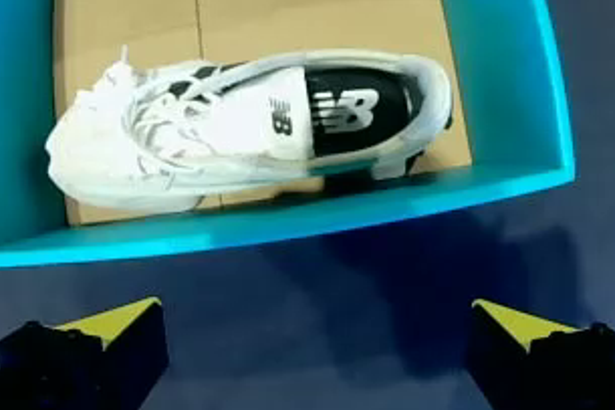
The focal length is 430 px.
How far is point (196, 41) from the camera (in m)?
0.34
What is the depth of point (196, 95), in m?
0.24
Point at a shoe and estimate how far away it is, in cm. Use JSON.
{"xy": [172, 136], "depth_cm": 24.6}
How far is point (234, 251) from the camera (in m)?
0.34
